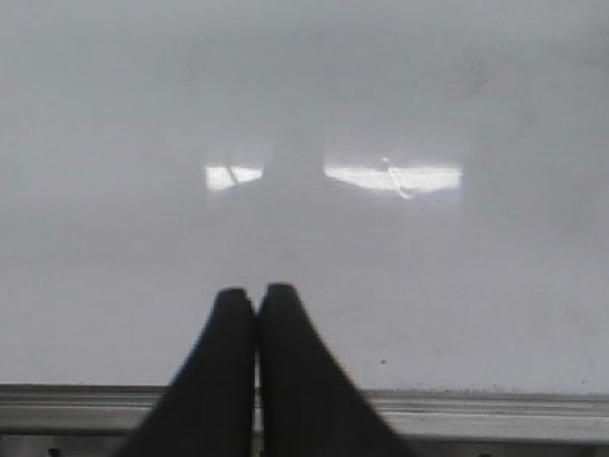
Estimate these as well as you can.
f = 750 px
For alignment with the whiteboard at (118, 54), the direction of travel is left.
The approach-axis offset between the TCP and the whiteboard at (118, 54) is 204 millimeters.
